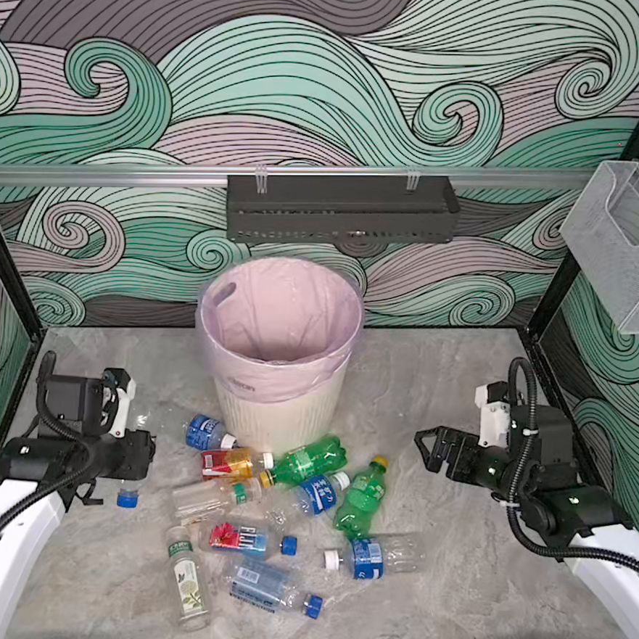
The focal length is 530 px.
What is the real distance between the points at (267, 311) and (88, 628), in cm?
61.6
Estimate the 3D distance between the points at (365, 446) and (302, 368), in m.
0.335
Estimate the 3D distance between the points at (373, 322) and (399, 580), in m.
0.613
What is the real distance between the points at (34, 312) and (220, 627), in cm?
81.9
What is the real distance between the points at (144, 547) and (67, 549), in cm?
13.0
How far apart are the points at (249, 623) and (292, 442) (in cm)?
30.7
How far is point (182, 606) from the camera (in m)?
0.777
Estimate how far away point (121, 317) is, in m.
1.265
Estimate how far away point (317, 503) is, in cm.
89.7
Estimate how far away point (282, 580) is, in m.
0.812
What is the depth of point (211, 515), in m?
0.895
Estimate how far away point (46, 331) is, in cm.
124.0
